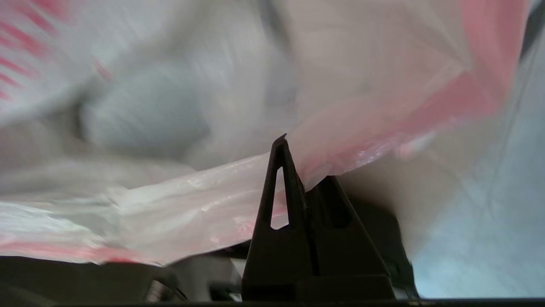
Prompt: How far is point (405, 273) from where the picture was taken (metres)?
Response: 0.461 metres.

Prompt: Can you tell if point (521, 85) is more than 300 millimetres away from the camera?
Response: Yep.

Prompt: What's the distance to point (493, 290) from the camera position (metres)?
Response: 0.697 metres.

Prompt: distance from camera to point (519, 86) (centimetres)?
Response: 40.4 centimetres.

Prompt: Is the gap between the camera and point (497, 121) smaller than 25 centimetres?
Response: Nope.

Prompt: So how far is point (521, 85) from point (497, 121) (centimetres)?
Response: 6.7 centimetres.

